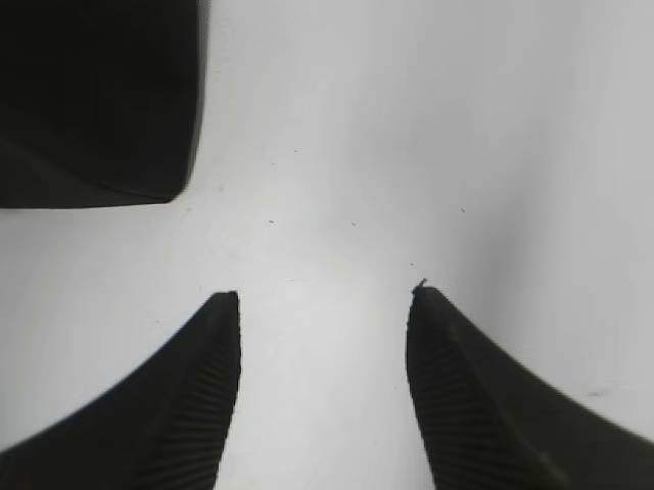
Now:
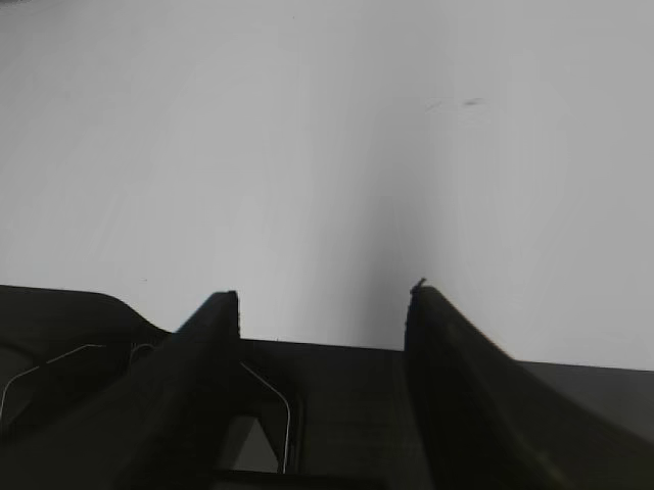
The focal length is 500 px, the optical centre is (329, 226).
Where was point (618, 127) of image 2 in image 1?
out of view
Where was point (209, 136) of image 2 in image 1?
[296, 381]
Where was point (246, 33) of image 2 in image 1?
[346, 277]
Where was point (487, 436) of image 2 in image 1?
on the gripper
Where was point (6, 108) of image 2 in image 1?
[91, 323]
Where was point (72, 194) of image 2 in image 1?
hidden
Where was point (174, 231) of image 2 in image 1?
[253, 470]
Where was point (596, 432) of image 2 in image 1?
on the gripper
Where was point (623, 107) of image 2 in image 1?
out of view
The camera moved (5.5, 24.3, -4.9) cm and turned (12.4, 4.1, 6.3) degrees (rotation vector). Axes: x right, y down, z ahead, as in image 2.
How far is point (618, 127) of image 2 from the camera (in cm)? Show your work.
Match in image 1: out of view, so can't triangulate
Depth ≈ 35.2 cm
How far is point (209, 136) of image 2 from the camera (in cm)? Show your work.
Match in image 1: (296, 381)
Lens distortion: small
Corrected for the turn = (296, 381) rotated by (-12.4, -4.1, -6.3) degrees = (280, 517)
Shift in y = 517 - 136 = 381 px
Pixels from centre = 517 - 226 = 291 px
Depth = (focal length × move down - pixels from centre × move ahead) / shift = (500 × 24.3 - 291 × (-4.9)) / 381 = (12150 - (-1425.9)) / 381 = 13575.9 / 381 = 35.6 cm
